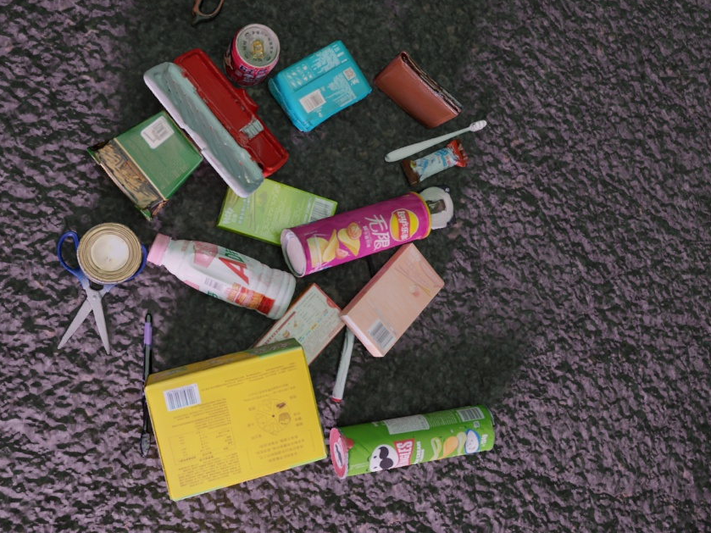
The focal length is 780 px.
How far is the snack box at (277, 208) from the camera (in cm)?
110.2
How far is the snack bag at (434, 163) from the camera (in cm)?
118.7
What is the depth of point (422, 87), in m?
1.128
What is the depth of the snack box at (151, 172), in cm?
99.8
